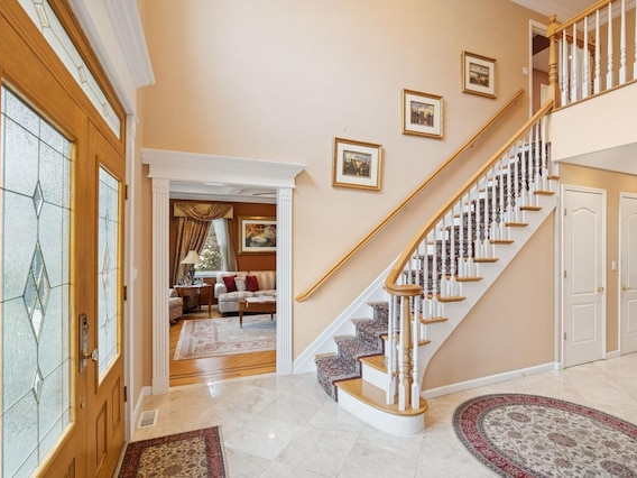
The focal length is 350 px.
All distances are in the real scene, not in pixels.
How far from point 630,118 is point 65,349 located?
463cm

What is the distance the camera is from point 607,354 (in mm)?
4121

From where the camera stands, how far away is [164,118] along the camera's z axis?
11.6ft

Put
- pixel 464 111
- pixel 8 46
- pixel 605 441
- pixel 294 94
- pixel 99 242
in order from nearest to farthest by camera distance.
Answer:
pixel 8 46, pixel 99 242, pixel 605 441, pixel 294 94, pixel 464 111

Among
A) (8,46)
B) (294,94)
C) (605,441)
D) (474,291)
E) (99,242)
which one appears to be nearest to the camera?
(8,46)

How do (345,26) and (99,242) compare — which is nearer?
(99,242)

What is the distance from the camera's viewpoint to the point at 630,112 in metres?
3.15

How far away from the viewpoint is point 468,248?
3.46 m

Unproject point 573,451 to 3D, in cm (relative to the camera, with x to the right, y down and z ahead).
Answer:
(176, 146, 230)

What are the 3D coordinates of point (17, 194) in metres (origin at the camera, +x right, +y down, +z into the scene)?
(-0.92, -0.14, 1.10)

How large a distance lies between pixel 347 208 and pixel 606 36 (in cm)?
541

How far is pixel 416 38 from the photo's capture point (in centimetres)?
453

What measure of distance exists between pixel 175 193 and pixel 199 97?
4443 millimetres

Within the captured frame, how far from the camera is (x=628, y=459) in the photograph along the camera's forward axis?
2201mm

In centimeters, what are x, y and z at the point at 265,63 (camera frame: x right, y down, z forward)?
(-58, -193, 383)

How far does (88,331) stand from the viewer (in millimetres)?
1668

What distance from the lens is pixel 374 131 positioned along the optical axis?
4.30 m

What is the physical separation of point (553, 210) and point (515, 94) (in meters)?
2.32

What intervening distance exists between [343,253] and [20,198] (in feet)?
10.6

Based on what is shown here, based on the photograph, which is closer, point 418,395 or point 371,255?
point 418,395

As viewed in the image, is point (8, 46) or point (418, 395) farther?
point (418, 395)

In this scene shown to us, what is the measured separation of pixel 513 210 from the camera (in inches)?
143

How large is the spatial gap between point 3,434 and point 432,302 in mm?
2878
